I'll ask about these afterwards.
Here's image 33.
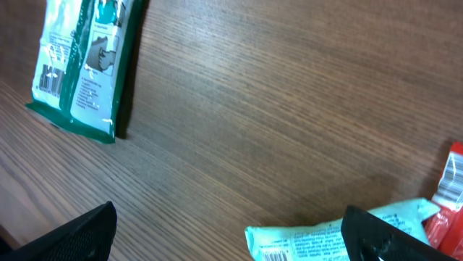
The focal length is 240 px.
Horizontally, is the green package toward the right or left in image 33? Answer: left
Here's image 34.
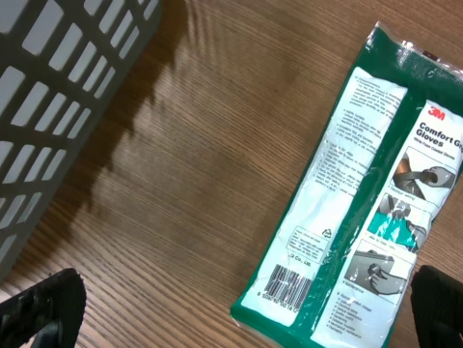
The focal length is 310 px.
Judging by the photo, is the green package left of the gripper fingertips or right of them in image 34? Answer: right
